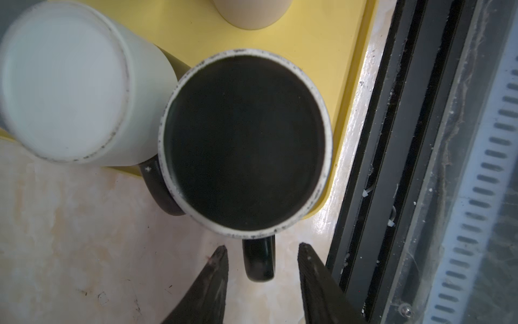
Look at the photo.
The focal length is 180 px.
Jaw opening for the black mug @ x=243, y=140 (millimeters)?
About 79 millimeters.

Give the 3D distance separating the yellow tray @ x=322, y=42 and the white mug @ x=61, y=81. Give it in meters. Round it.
About 0.18 meters.

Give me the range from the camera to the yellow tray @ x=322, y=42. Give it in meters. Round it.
About 0.17 meters.

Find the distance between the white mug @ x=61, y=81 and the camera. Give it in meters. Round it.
About 0.08 meters.

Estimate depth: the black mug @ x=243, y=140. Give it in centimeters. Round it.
About 8 centimeters.

